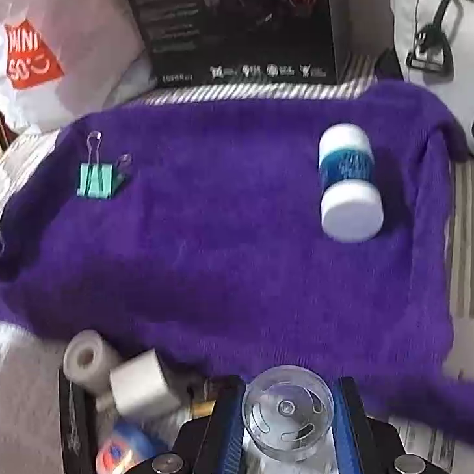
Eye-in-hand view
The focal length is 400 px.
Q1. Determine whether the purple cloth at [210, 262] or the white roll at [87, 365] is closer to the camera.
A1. The white roll, it seems.

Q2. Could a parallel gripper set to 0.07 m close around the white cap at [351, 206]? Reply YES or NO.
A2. YES.

